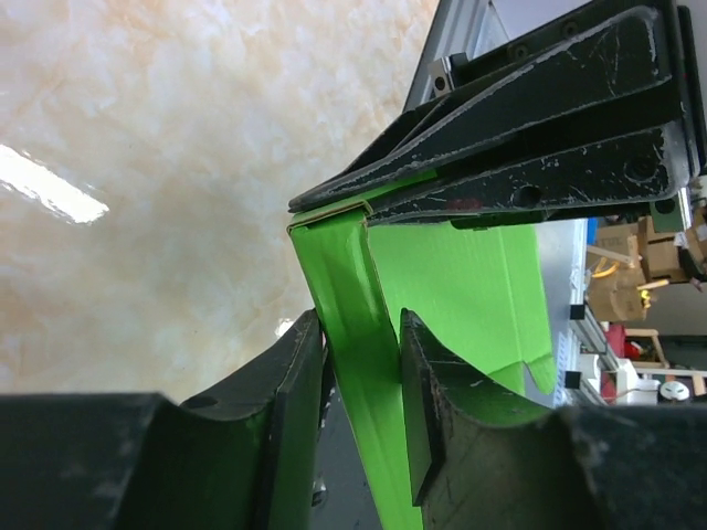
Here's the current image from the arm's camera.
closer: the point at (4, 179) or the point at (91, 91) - The point at (4, 179)
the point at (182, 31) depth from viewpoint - 24.9 cm
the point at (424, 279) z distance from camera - 20.9 cm
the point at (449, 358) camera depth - 10.0 cm
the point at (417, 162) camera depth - 14.6 cm
